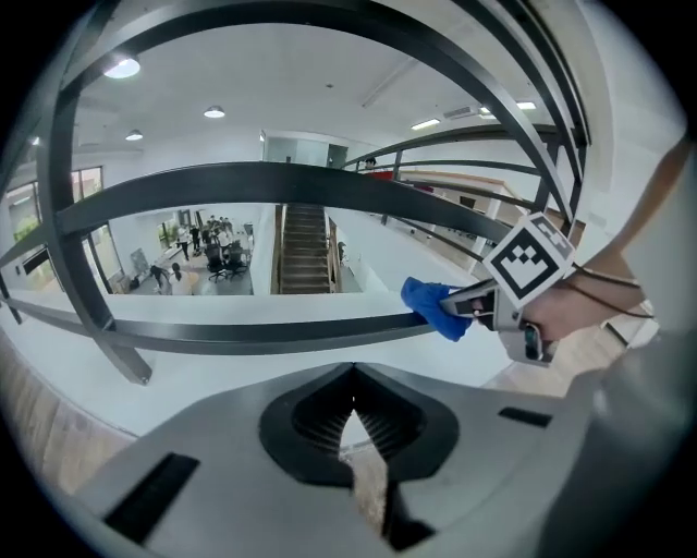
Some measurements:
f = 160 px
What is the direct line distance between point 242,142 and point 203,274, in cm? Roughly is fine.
Around 498 cm.
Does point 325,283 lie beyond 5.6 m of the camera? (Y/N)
N.
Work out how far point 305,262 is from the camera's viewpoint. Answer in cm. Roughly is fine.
Around 427 cm.
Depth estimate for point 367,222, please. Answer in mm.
Around 2111 mm.
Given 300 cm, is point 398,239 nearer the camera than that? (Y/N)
Y.
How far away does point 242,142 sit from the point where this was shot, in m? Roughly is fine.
Around 4.09 m.
